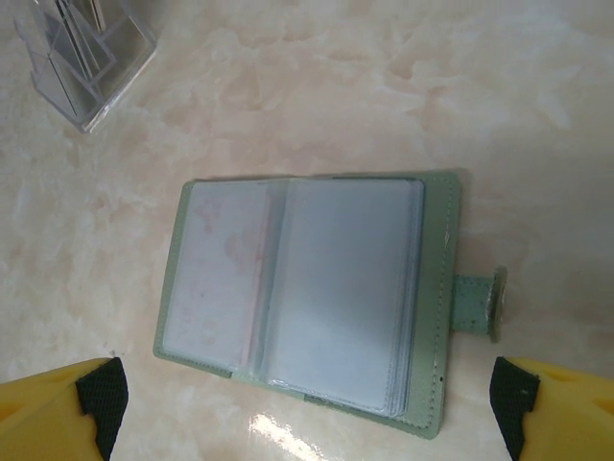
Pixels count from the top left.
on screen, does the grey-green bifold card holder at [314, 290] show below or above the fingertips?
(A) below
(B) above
B
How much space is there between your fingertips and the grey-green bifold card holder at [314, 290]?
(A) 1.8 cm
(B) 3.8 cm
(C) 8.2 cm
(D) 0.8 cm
C
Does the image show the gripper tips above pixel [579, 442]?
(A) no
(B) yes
B
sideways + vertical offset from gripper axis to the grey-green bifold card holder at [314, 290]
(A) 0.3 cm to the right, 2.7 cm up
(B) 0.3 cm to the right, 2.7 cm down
B
